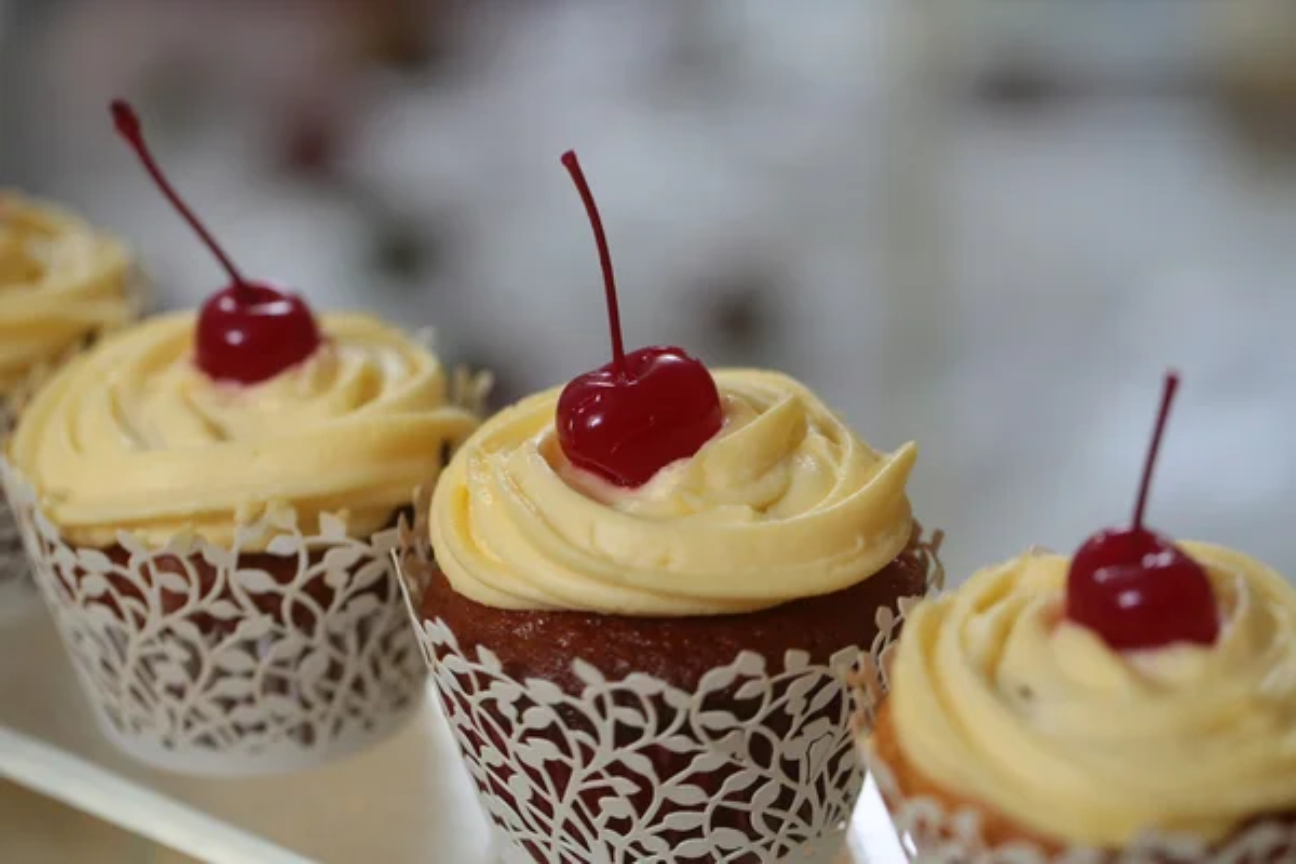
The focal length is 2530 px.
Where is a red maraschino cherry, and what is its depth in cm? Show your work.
Location: (631, 394)
Opposite edges: (571, 152), (649, 476)
Apparent size = √((649 - 571)² + (476 - 152)²) = 333 px
Real size ≈ 4.4 cm
Distance = focal length · real size / apparent size = 2530 · 4.4 / 333 = 33.4 cm
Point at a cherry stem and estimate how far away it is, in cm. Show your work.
Location: (601, 260)
Opposite edges: (573, 150), (625, 372)
Apparent size = √((625 - 573)² + (372 - 150)²) = 228 px
Real size ≈ 3.0 cm
Distance = focal length · real size / apparent size = 2530 · 3.0 / 228 = 33.3 cm
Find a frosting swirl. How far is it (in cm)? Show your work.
Location: (681, 517)
Opposite edges: (430, 530), (901, 495)
Apparent size = √((901 - 430)² + (530 - 495)²) = 472 px
Real size ≈ 6.2 cm
Distance = focal length · real size / apparent size = 2530 · 6.2 / 472 = 33.2 cm
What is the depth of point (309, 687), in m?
0.386
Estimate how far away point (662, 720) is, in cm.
32.8
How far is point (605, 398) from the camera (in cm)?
33.2
